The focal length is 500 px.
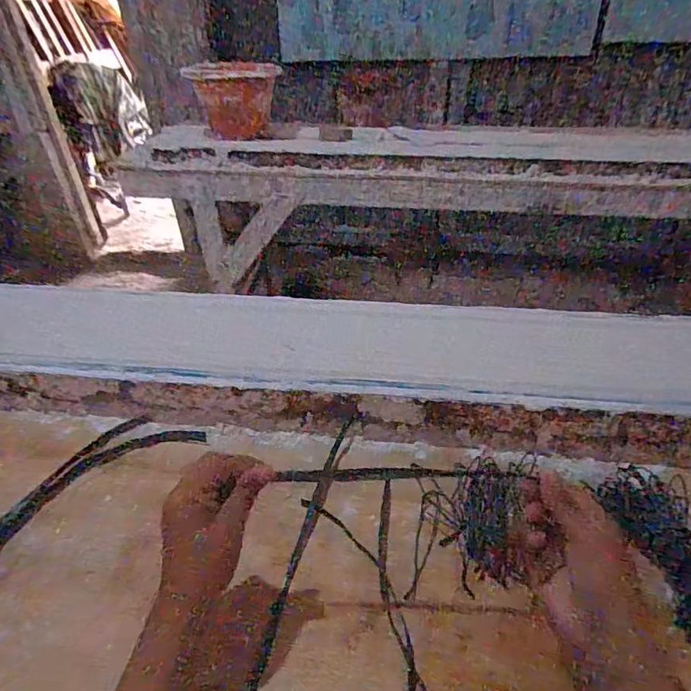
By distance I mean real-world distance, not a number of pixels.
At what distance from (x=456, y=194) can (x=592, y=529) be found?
1101mm

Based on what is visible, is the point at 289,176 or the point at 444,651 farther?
the point at 289,176

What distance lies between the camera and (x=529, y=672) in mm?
352

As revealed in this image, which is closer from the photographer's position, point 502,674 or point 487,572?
point 502,674

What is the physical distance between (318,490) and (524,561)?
20.2 cm

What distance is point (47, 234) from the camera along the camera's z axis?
8.200ft

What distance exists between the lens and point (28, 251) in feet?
8.06

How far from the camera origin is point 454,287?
145.4 cm

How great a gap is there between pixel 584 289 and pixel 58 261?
2.43 metres

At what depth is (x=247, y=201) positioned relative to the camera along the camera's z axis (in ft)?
4.74

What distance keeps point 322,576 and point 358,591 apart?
3.4cm

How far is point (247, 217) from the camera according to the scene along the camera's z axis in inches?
57.76

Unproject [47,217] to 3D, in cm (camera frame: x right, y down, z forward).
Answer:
(-146.7, -62.2, 248.9)

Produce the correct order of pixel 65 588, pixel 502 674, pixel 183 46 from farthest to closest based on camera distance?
pixel 183 46, pixel 65 588, pixel 502 674

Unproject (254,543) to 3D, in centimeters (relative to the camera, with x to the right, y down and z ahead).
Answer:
(-8.3, 18.0, 43.5)

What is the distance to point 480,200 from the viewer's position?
1373 millimetres

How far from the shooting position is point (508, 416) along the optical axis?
0.54 m

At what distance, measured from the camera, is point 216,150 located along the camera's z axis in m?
1.41

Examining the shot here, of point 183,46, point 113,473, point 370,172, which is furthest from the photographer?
point 183,46

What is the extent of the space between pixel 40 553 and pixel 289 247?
1175 mm

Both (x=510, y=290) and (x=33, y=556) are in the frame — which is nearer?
(x=33, y=556)

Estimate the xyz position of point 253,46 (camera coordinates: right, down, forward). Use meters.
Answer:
(-0.357, -1.149, 2.015)

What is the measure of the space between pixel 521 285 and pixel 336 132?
0.71 m
